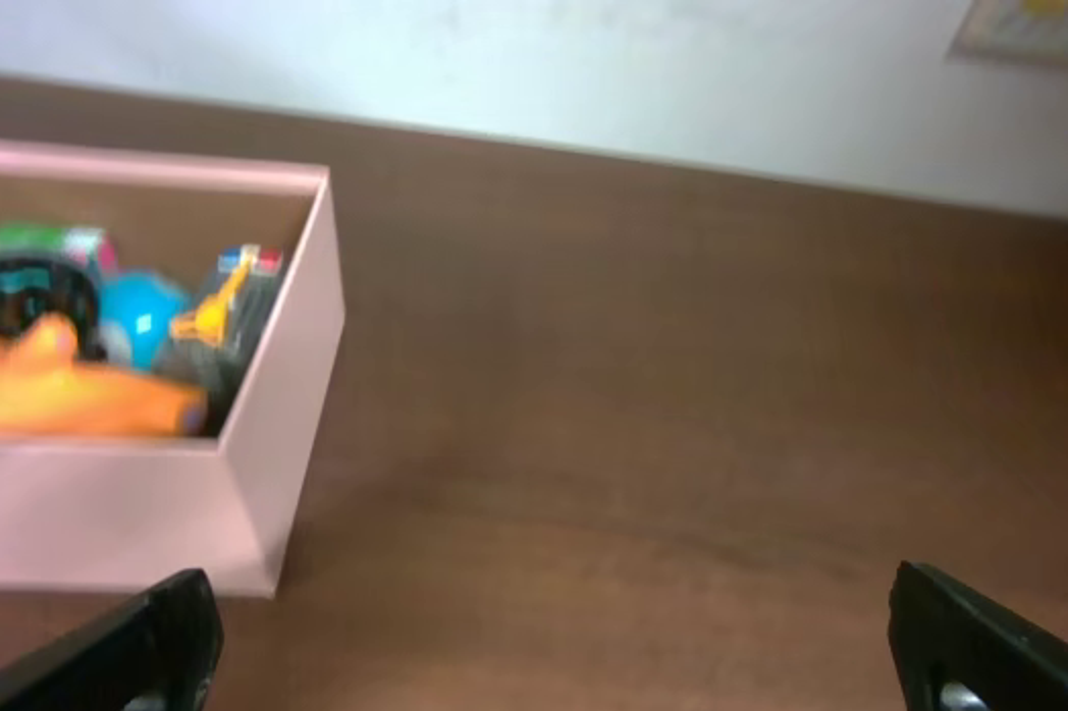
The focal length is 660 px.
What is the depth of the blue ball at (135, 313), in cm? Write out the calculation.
True size ≈ 4.7 cm
Endpoints: (108, 357), (158, 278)
Apparent size = √((158 − 108)² + (357 − 278)²) = 93 px
Depth = focal length × true size / apparent size = 660 × 4.7 / 93 = 33.4 cm
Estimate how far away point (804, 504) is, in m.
0.36
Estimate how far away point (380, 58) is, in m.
0.58
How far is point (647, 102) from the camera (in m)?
0.60
